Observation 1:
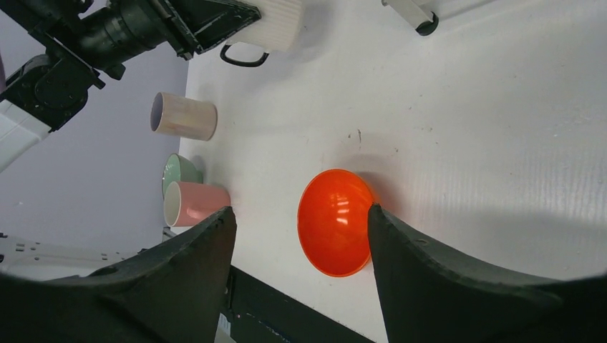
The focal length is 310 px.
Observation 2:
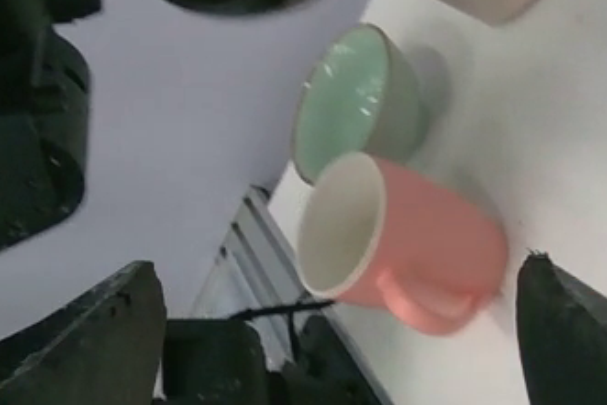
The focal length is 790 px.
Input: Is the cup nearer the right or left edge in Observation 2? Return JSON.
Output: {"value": "right"}
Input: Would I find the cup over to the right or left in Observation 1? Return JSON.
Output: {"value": "left"}
